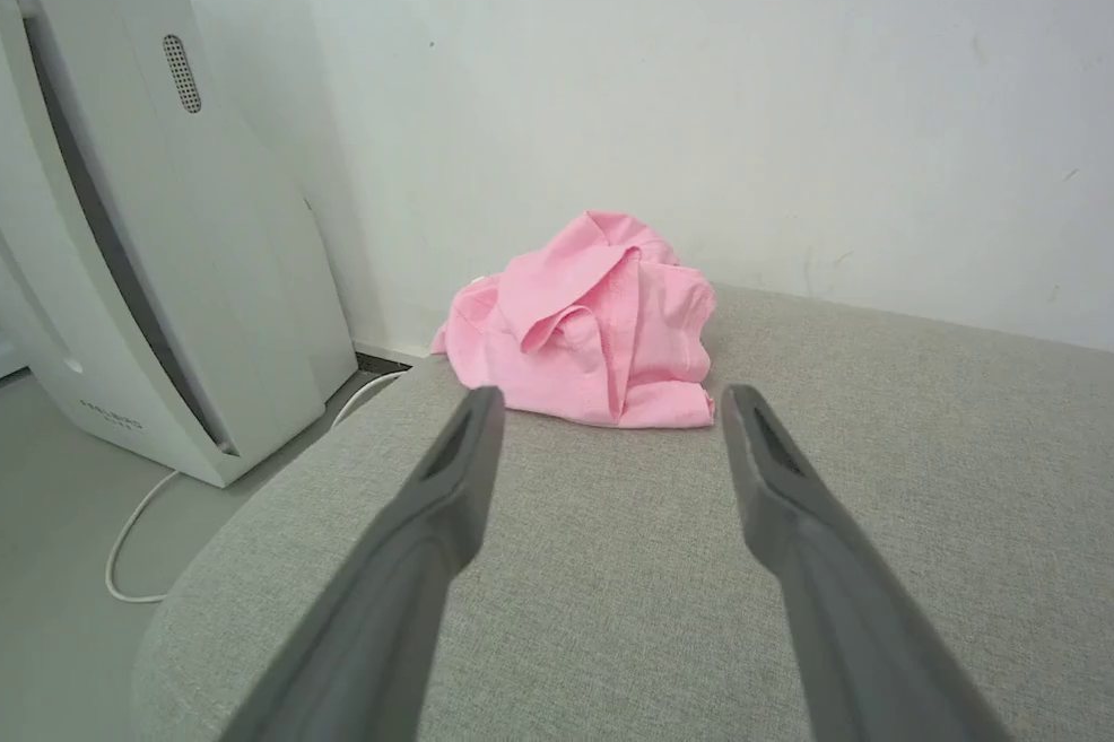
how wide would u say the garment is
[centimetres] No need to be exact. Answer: 20
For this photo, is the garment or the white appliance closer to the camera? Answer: garment
